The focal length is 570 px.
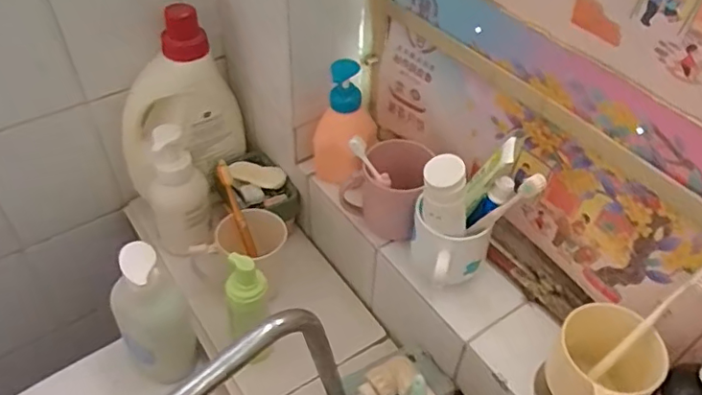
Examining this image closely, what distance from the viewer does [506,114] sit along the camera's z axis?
0.60 meters

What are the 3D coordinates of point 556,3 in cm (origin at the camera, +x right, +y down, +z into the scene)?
(17.6, -16.6, 48.5)

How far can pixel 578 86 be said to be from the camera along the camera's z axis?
502 millimetres

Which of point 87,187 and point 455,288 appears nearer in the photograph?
point 455,288

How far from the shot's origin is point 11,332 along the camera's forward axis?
0.85 metres

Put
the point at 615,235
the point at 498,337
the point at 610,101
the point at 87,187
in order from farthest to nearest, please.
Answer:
the point at 87,187
the point at 498,337
the point at 615,235
the point at 610,101

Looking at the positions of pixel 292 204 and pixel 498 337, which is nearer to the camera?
pixel 498 337

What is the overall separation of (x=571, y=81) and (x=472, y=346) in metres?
0.28

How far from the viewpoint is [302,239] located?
32.45 inches

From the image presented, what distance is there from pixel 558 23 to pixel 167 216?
521 mm

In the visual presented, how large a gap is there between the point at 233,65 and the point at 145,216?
270mm

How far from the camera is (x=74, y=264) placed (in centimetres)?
87.4

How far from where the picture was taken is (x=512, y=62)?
55.9 centimetres

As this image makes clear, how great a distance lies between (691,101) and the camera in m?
0.43

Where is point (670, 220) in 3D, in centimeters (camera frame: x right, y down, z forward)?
(27.2, 2.0, 48.2)

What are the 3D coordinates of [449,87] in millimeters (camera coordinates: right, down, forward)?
(112, -126, 647)

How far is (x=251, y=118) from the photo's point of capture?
828 mm

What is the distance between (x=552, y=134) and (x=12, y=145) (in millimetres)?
658

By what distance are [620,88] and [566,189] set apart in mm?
121

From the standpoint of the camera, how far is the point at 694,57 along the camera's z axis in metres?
0.41

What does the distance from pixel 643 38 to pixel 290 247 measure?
53.2 centimetres

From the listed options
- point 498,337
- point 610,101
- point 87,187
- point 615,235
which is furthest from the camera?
point 87,187

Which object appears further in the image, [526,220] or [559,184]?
[526,220]
